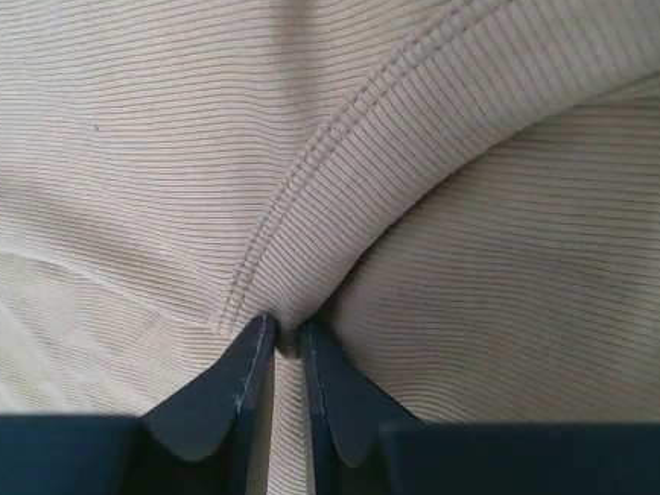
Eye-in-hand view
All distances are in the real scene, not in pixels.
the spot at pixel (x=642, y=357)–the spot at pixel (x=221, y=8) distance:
115 millimetres.
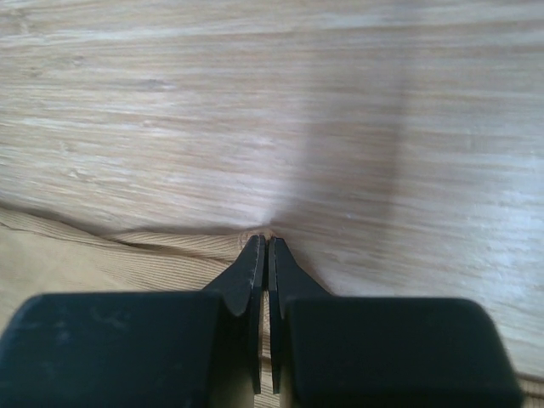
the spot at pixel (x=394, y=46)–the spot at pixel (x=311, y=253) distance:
87 millimetres.
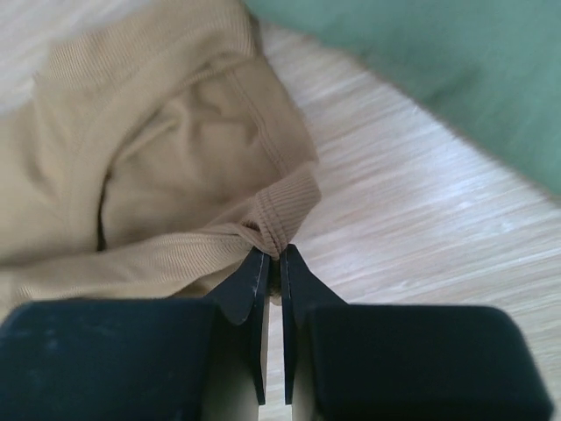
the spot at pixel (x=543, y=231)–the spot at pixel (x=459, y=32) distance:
123 millimetres.
